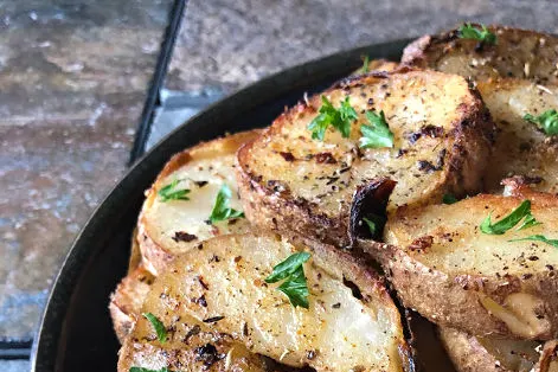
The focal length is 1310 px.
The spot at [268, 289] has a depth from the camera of 11.2 in.
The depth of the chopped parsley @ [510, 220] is 10.5 in.
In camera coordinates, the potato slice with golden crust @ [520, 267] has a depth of 10.2 in.
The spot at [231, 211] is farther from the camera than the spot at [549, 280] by 2.3 in.
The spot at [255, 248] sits 11.3 in from the camera.
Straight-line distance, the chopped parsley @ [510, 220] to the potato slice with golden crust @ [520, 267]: 0.5 in.
